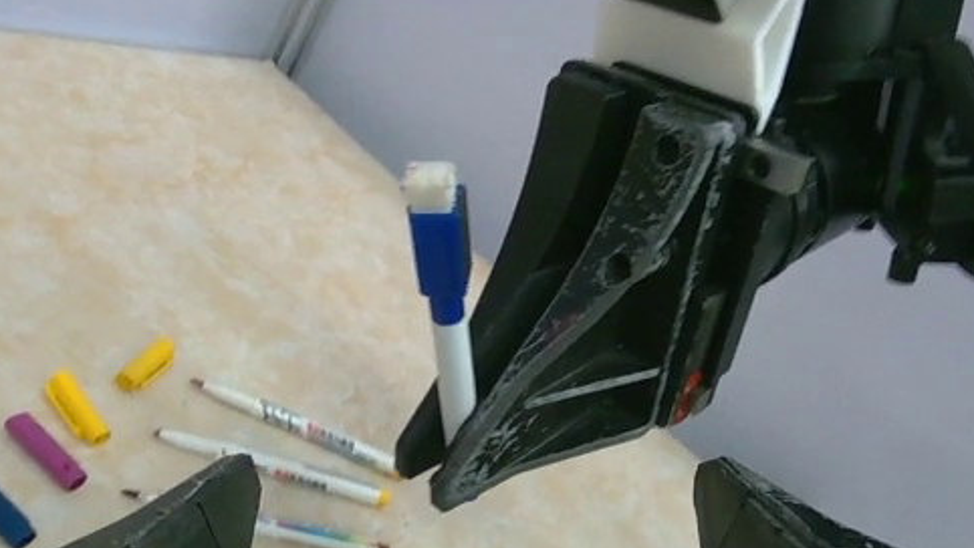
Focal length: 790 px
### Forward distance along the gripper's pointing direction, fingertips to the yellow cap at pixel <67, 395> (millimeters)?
150

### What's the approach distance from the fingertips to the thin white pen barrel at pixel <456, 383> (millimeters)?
50

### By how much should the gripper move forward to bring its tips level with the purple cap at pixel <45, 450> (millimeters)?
115

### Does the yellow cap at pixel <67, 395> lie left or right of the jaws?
left

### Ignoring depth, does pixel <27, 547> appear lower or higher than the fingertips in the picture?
lower

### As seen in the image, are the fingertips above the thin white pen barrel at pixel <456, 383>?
no

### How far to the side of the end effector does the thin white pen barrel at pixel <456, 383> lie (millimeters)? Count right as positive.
-6

